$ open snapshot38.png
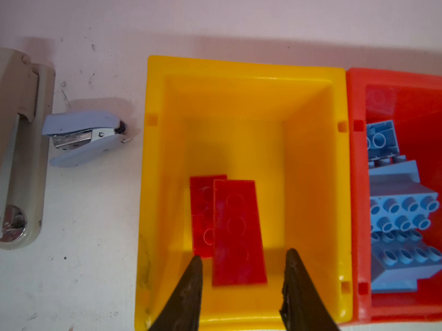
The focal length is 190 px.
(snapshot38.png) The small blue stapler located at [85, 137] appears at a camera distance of 16 centimeters.
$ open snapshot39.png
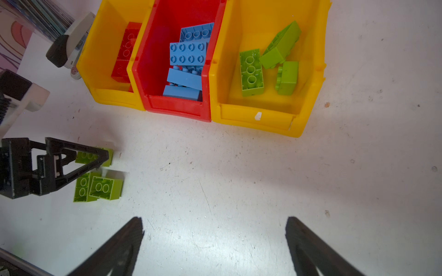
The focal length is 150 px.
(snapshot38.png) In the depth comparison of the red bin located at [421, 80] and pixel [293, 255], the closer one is pixel [293, 255].
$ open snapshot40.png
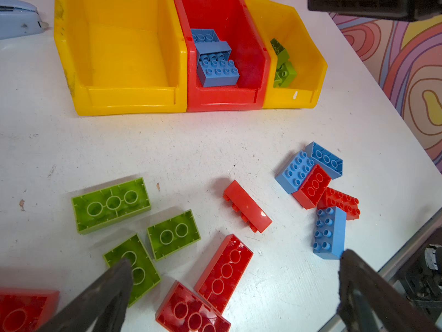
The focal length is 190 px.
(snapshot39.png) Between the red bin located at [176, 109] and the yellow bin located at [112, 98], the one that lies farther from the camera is the yellow bin.
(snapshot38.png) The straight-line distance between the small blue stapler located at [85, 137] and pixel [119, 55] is 8 centimeters.
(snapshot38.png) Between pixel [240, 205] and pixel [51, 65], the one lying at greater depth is pixel [51, 65].
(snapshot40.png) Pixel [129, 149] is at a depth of 23 centimeters.
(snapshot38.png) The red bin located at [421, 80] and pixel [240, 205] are 14 centimeters apart.
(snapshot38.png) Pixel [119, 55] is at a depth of 18 centimeters.
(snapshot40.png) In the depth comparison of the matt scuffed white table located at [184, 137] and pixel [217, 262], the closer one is pixel [217, 262].
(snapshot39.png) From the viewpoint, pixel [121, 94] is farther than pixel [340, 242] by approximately 9 centimeters.
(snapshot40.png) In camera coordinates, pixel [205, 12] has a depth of 31 centimeters.
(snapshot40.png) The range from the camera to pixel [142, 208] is 19 centimeters.
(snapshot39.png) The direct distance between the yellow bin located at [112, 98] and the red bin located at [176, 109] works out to 14 centimeters.
